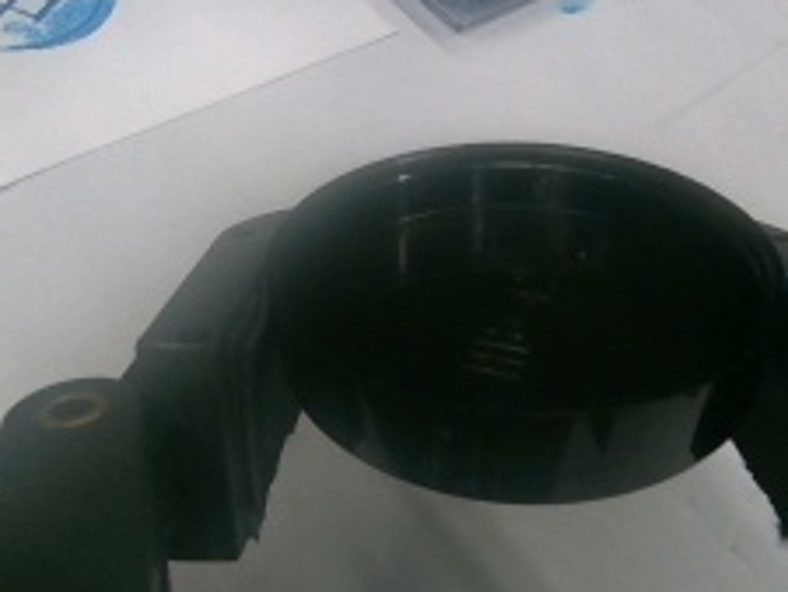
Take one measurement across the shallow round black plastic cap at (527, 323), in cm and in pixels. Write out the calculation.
Physical size ~ 5.1 cm
Endpoints: (271, 298), (766, 347)
Apparent size = sqrt((766 - 271)**2 + (347 - 298)**2) = 497 px
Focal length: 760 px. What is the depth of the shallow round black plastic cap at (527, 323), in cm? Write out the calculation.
Depth = focal length * physical size / apparent size = 760 * 5.1 / 497 = 7.8 cm
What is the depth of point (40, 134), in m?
0.16
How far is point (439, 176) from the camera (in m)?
0.09
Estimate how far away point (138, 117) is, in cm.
17.0
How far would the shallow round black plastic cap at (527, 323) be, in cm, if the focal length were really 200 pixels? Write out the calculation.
Depth = focal length * physical size / apparent size = 200 * 5.1 / 497 = 2.1 cm
